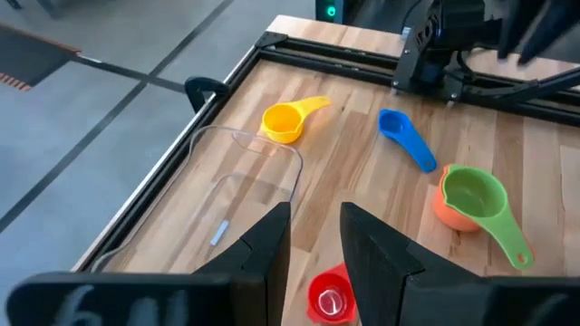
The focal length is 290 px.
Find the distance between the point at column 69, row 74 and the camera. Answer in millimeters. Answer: 2190 millimeters
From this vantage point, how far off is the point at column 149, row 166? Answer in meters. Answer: 1.631 meters
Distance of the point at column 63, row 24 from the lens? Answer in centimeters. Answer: 260.1 centimeters
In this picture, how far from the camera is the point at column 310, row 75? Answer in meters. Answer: 0.642 meters
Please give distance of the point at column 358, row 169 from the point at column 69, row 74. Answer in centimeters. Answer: 256.3 centimeters
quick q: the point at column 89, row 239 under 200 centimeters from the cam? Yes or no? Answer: Yes
